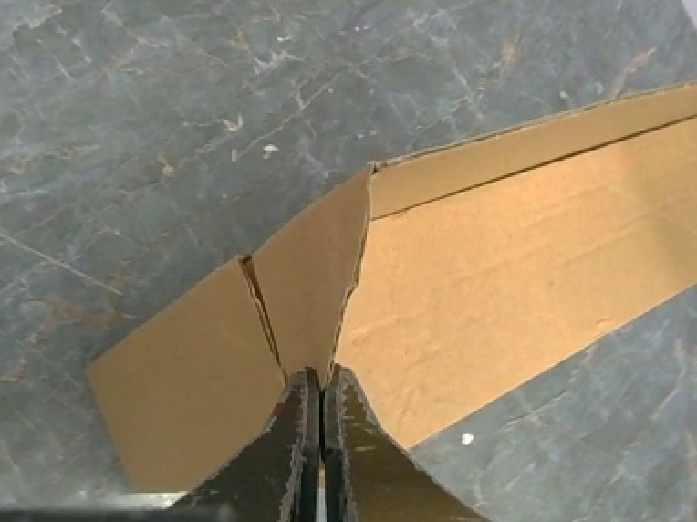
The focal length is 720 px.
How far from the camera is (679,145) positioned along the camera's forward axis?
0.277m

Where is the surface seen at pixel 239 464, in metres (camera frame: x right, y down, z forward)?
(-0.014, 0.027, 0.094)

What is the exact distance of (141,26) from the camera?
38.8 centimetres

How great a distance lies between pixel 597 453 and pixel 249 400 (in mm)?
348

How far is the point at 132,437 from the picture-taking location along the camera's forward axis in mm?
290

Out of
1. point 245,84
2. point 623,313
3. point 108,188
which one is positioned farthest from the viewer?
point 245,84

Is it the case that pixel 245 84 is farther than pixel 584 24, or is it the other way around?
pixel 584 24

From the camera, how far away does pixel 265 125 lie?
411 millimetres

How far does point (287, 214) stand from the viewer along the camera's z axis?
1.317 ft

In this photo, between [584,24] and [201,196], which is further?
[584,24]

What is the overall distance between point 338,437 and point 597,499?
409 mm

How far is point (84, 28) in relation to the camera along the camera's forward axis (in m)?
0.371

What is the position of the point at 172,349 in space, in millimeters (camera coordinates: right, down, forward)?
(-57, 29, 229)

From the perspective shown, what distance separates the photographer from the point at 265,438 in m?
0.104

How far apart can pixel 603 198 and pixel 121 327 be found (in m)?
0.220

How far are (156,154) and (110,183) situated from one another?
0.030 metres

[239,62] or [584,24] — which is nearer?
[239,62]

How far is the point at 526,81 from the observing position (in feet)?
1.776

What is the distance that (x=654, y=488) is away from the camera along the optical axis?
48.7cm

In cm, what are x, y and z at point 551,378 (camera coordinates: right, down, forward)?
(13.3, 7.7, 46.8)

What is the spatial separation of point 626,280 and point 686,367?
347mm

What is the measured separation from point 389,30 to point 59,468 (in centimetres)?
34.0

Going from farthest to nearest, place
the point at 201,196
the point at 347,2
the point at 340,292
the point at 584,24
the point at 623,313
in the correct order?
the point at 584,24
the point at 347,2
the point at 201,196
the point at 623,313
the point at 340,292
